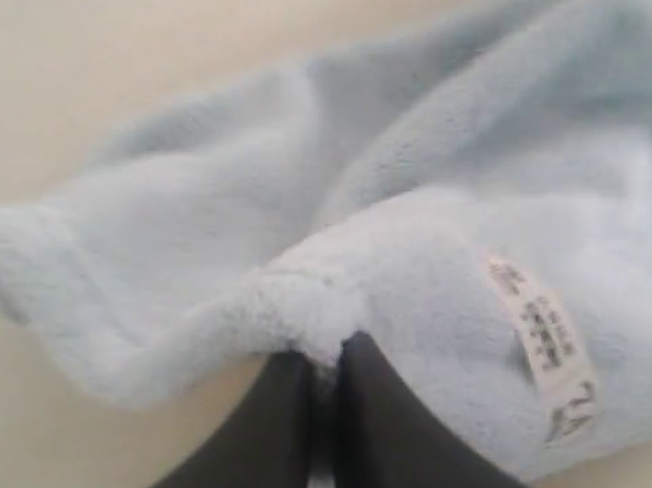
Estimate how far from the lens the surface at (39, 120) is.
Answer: Approximately 28.9 centimeters.
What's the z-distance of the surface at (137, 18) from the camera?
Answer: Approximately 30.7 centimeters.
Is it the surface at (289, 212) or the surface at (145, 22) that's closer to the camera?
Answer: The surface at (289, 212).
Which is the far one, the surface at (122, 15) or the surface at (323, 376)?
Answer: The surface at (122, 15).
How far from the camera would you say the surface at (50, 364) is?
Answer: Approximately 26.6 centimeters.
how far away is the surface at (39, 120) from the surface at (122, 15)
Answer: Approximately 6.2 centimeters.
